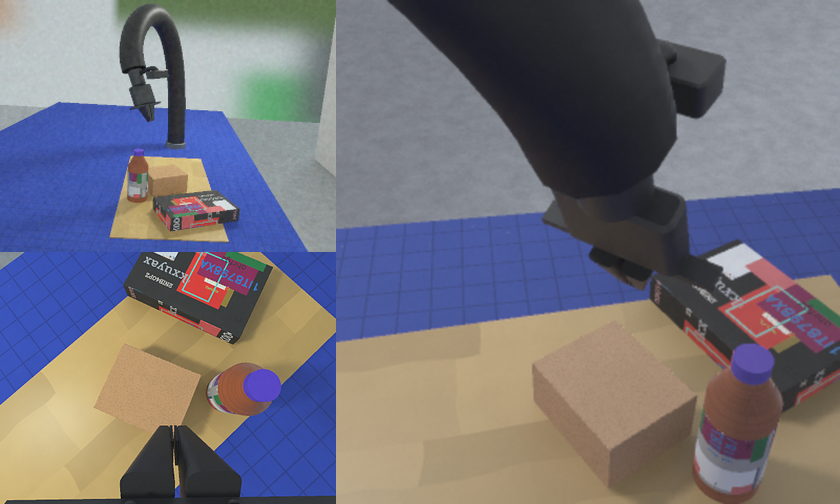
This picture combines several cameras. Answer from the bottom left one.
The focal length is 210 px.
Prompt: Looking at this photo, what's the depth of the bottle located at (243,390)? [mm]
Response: The depth is 213 millimeters.

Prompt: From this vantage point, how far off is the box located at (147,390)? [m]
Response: Roughly 0.290 meters from the viewpoint.

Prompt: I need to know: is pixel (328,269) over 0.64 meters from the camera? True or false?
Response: false

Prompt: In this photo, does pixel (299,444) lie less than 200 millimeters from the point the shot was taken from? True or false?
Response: false

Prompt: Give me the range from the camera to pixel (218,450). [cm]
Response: About 33.7 centimeters from the camera.

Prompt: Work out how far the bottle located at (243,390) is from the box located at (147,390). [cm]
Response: It's about 12.9 centimeters.

